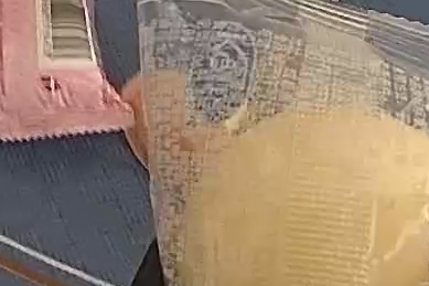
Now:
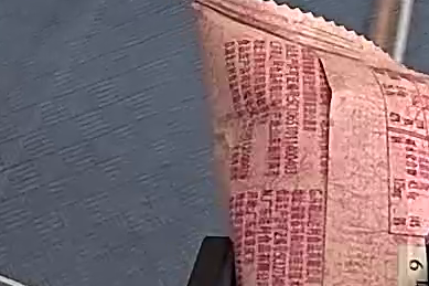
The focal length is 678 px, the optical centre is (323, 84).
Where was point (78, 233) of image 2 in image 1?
out of view
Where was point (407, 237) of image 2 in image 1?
moved
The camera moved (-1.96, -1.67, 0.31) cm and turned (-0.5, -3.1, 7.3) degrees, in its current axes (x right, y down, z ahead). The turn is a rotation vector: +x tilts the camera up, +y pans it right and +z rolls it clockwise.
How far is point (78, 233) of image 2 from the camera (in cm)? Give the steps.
Same point in image 1: out of view, so can't triangulate
Estimated depth ~ 23.1 cm
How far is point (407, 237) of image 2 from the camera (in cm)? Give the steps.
Same point in image 1: it moved, so can't triangulate
Estimated depth ~ 11.3 cm
